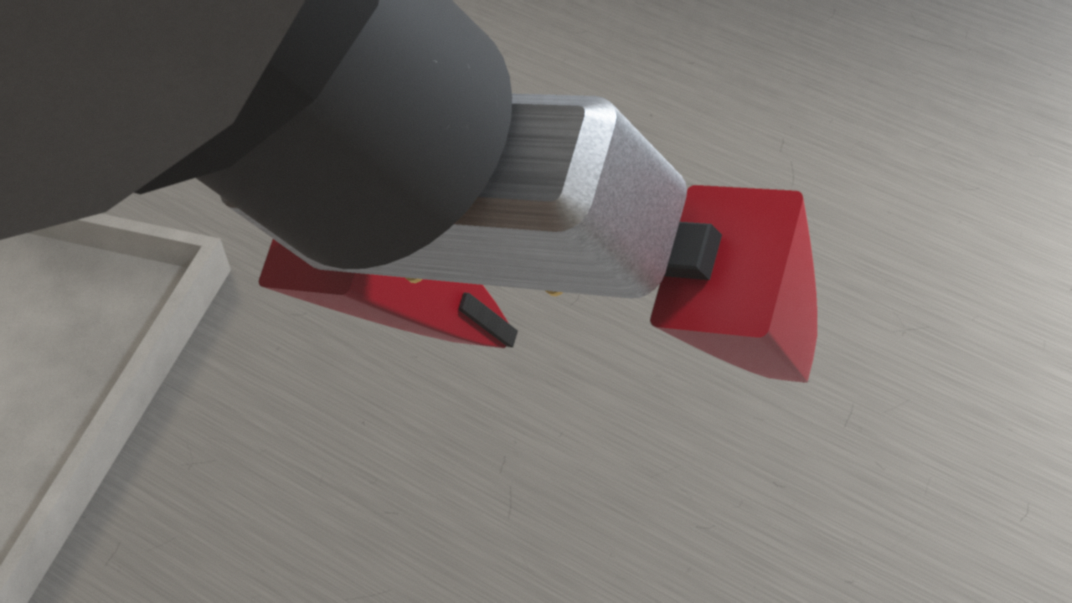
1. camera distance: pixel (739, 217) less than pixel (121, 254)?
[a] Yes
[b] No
[a]
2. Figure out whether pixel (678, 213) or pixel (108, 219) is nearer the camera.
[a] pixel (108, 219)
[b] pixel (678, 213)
[b]
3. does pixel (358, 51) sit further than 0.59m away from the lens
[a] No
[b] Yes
[a]
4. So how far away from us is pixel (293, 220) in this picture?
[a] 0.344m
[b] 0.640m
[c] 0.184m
[a]
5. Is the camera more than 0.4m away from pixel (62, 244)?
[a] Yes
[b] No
[a]
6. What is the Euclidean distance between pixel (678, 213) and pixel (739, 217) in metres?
0.014m
